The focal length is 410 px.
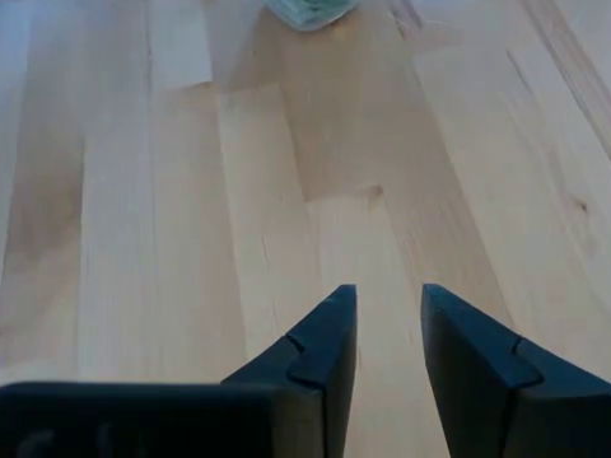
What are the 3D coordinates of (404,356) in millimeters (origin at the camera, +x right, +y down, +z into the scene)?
(51, 66, 207)

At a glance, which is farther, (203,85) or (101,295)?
(203,85)

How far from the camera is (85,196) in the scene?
280 millimetres

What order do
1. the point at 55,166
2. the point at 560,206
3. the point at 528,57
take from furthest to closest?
the point at 55,166, the point at 528,57, the point at 560,206

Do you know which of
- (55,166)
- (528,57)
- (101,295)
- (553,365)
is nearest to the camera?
(553,365)

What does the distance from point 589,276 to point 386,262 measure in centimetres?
11.0

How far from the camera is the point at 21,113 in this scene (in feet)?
1.044

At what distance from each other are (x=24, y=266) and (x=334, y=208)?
19.1cm

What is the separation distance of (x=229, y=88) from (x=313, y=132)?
0.244 ft

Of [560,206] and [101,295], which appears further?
[101,295]

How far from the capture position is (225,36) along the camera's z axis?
322mm

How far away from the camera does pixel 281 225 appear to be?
24.9 centimetres

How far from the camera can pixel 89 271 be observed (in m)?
0.256

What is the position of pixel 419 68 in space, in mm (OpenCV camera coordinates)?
(80, -113, 283)

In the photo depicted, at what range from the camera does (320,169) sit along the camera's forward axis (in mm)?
261

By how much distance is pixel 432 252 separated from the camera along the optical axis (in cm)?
22.8

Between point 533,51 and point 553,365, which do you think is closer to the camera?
point 553,365

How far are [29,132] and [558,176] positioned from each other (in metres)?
0.355

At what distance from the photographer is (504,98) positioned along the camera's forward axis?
0.262 m

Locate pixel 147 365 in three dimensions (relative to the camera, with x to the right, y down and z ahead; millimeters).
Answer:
(-84, 73, 227)

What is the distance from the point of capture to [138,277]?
0.250m

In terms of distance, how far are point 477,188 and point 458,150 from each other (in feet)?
0.095

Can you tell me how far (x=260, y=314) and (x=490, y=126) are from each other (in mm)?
185
